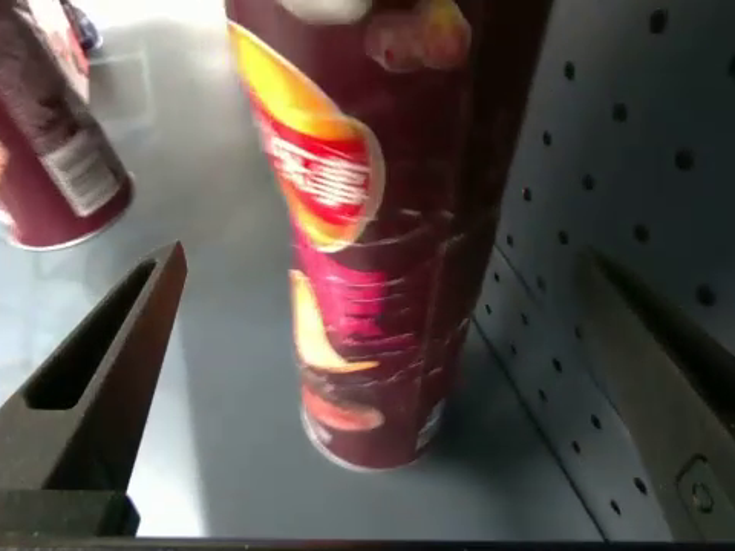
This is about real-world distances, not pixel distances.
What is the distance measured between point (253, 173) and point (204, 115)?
3.68 inches

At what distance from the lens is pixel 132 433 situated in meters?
0.089

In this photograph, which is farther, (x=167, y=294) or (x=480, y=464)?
(x=480, y=464)

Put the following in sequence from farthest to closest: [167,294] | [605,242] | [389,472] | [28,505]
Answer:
[389,472], [605,242], [167,294], [28,505]

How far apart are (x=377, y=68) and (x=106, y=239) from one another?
11.76 inches

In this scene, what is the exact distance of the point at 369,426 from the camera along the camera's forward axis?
0.189 metres

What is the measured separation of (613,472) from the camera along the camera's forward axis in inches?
8.07

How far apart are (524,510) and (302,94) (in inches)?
8.16

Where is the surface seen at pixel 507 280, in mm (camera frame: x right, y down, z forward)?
(65, 3, 237)

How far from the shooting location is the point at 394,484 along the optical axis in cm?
23.1

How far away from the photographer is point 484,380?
0.860 ft

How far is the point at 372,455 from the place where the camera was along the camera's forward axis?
0.209m

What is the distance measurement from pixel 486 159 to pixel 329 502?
0.585 feet

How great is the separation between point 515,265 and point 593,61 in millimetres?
96

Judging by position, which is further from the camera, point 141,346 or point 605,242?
point 605,242

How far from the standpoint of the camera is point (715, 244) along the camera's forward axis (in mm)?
134

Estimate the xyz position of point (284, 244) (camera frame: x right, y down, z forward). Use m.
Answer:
(-0.055, -0.020, 0.324)

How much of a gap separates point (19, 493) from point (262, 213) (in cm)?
29.3

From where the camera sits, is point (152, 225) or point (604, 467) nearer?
point (604, 467)

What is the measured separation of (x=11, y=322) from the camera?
0.283m

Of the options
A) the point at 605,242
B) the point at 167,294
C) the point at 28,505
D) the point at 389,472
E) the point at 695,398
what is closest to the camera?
the point at 28,505

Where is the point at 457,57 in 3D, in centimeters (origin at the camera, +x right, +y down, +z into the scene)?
(1.5, -3.7, 8.5)

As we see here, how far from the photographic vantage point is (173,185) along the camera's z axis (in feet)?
1.179
